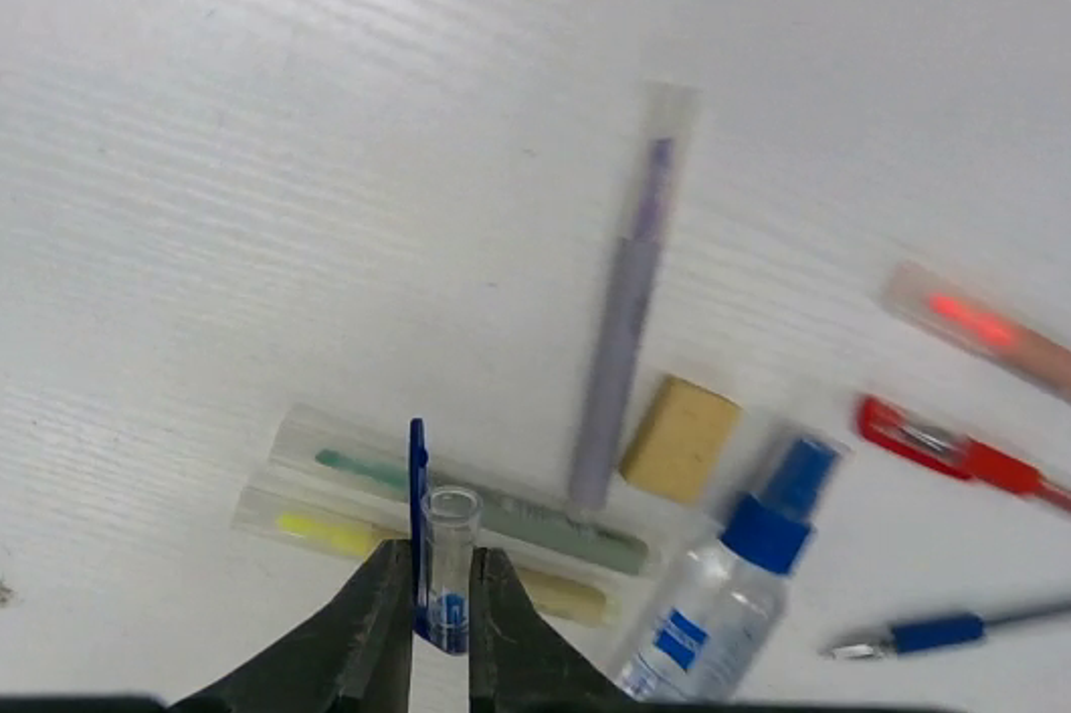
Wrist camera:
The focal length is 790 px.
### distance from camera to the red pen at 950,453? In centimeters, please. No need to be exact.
24

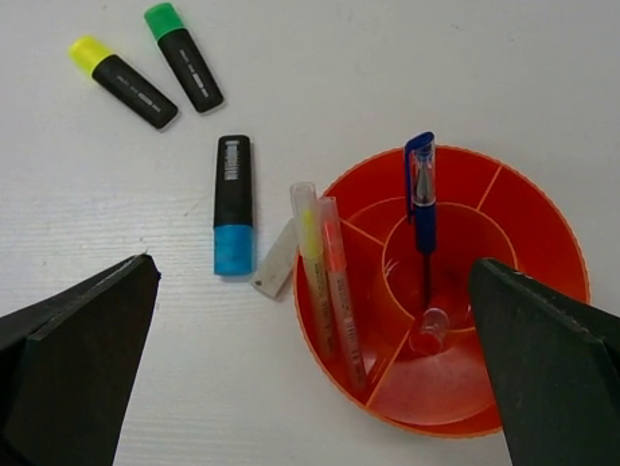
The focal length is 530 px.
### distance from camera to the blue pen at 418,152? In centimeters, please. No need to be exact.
22

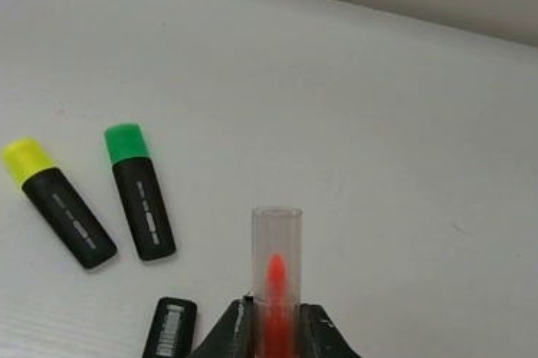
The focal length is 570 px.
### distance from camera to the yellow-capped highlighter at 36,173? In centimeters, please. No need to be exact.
36

